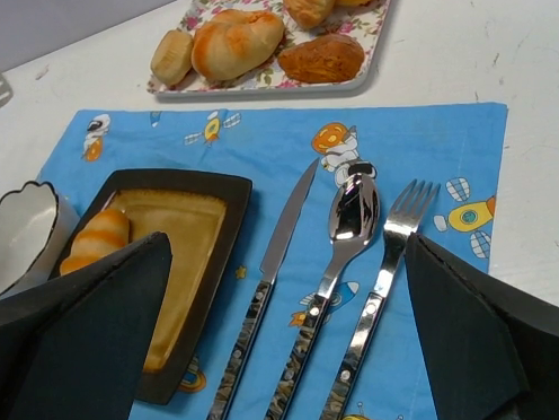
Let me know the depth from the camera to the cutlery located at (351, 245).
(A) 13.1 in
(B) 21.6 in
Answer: A
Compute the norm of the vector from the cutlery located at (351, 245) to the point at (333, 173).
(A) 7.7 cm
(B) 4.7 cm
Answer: A
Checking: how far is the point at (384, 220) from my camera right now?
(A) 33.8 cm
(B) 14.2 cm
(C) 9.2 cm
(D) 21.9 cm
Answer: A
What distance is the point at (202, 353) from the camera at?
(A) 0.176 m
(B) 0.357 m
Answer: B
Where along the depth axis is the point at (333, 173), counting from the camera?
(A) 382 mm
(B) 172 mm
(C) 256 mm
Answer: A
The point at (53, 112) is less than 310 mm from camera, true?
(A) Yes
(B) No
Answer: B
